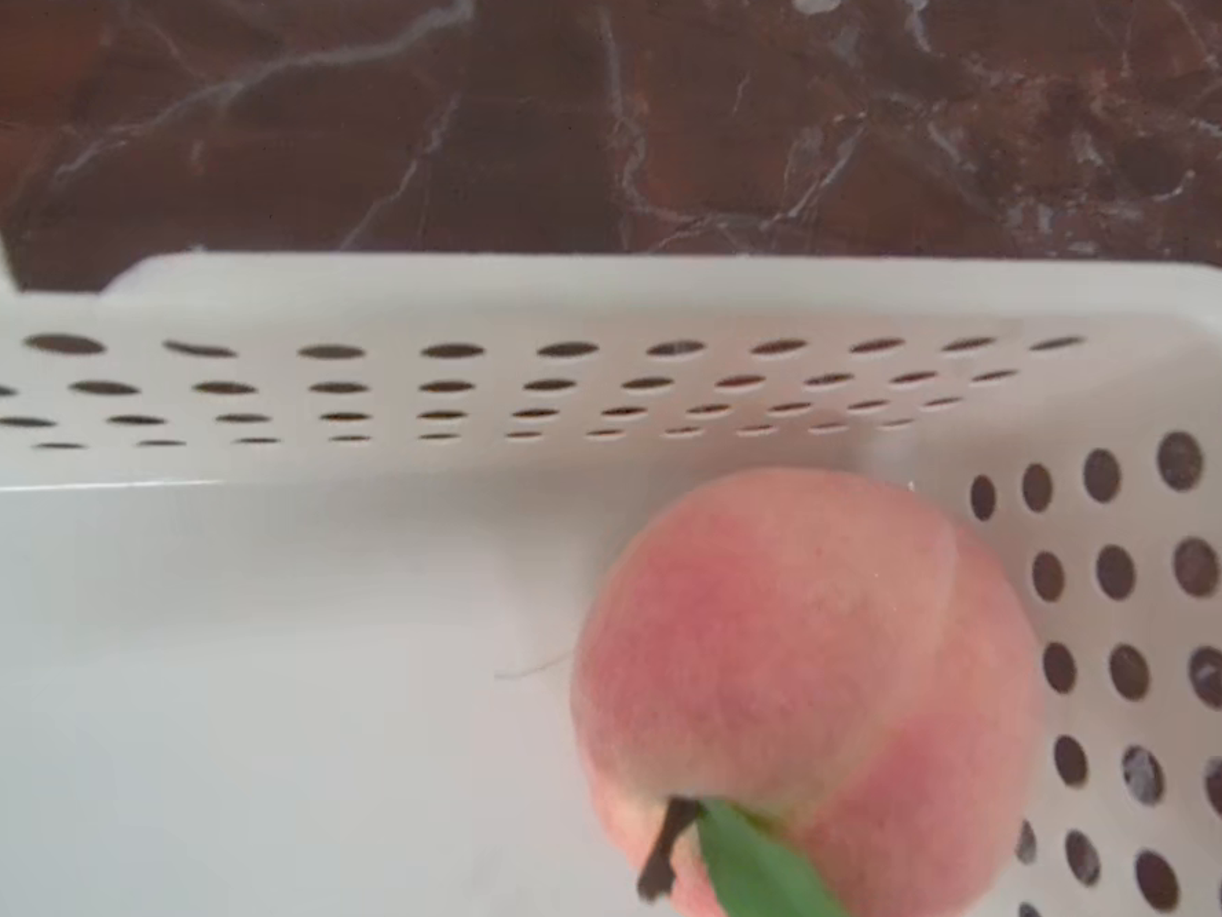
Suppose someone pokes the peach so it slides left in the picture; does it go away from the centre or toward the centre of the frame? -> toward the centre
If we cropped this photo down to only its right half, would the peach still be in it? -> yes
